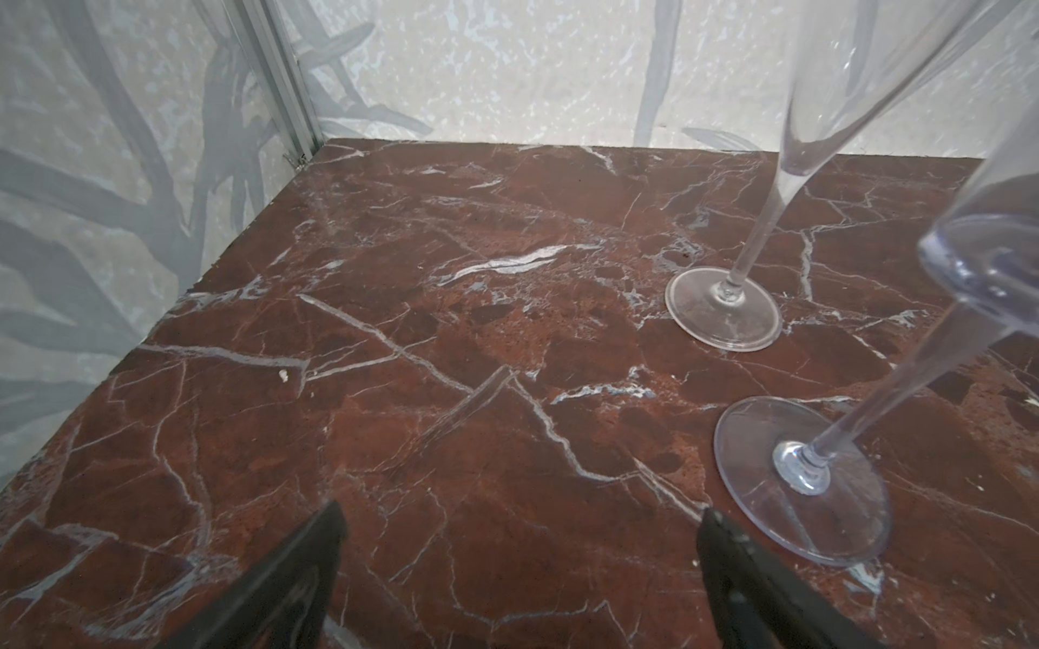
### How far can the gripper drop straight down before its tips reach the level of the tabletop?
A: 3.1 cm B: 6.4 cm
B

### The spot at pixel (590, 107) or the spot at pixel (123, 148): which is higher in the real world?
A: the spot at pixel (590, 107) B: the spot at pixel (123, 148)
B

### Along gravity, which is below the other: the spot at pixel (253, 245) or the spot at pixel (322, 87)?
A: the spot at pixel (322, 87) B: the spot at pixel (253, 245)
B

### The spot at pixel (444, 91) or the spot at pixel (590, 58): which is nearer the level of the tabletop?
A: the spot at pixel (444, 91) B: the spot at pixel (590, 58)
A

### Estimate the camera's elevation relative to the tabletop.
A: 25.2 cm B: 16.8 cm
B

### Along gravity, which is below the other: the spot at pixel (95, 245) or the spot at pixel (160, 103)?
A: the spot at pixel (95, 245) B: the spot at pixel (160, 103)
A

